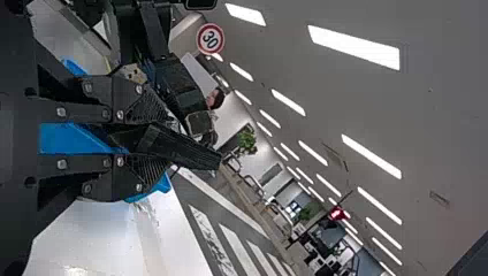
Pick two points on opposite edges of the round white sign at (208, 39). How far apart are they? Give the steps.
Real size ≈ 41.6 cm
Edges: (196, 39), (223, 39)
Size in the image = 223 − 196 = 27 px
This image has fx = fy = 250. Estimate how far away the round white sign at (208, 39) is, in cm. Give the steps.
Distance = focal length × real size / size in the image = 250 × 41.6 / 27 = 385.2 cm
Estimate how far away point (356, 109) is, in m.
3.744
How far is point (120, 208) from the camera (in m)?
0.445
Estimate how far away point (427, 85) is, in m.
2.361
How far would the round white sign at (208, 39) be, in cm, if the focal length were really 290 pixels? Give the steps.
Distance = focal length × real size / size in the image = 290 × 41.6 / 27 = 446.8 cm
